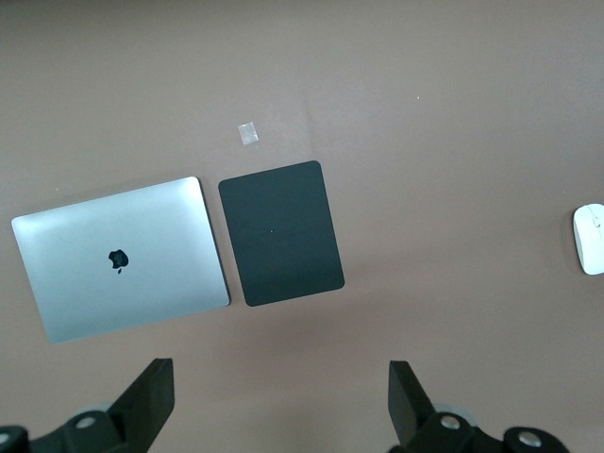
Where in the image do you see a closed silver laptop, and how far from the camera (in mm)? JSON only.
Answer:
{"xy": [121, 259], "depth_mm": 576}

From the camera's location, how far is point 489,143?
564 millimetres

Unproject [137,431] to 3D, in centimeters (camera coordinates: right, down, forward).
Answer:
(-5.5, 6.6, 11.9)

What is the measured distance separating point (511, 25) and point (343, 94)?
0.27m

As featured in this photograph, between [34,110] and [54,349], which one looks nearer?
[34,110]

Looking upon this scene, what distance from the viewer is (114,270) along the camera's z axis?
0.58 metres

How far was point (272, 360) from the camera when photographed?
605 millimetres

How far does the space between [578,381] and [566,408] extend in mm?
50

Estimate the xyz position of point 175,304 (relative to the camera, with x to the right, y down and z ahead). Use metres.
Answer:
(-0.208, 0.118, 0.585)

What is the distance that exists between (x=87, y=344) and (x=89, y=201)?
24.0 centimetres

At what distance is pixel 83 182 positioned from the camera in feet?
1.88

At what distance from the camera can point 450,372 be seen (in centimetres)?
60.7

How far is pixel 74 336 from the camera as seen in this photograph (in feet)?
1.96

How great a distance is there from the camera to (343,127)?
1.844 ft

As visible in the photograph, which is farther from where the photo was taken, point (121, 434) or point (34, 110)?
point (34, 110)

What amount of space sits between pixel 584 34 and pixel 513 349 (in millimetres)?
499

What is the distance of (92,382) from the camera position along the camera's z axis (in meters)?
0.61

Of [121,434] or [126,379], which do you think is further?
[126,379]
